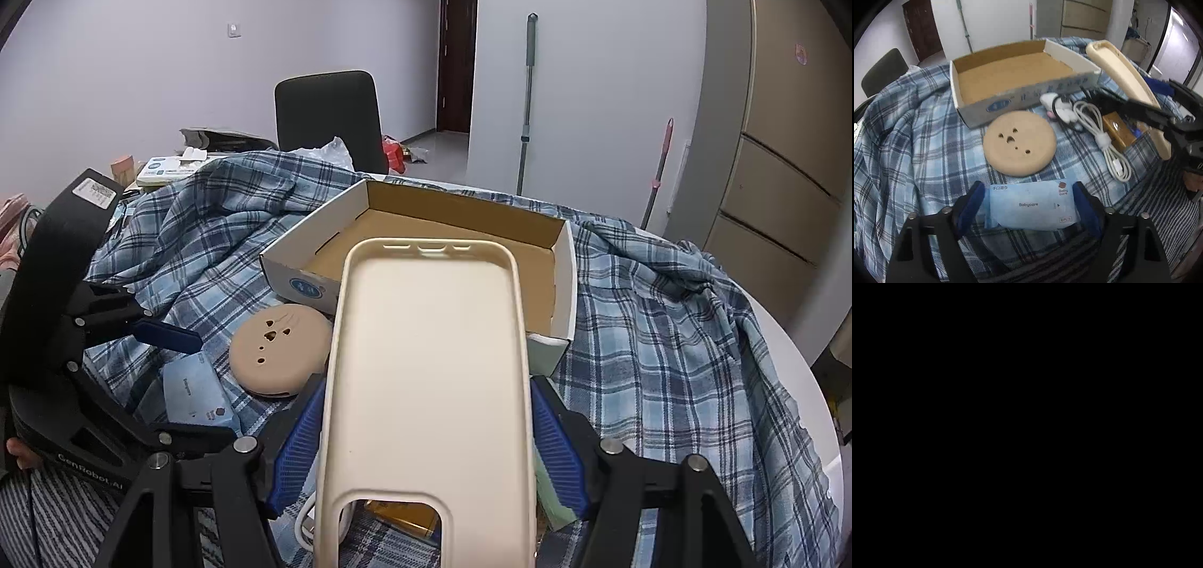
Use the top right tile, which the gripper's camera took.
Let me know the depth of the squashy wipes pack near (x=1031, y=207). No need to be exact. 10 centimeters
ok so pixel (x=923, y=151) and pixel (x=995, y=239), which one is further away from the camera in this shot pixel (x=923, y=151)
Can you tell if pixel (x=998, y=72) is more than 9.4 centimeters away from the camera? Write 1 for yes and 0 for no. 1
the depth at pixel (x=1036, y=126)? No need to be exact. 15 centimeters
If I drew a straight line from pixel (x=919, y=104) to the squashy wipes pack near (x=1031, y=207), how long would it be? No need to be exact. 26 centimeters
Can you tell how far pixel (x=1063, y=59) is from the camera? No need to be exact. 25 centimeters
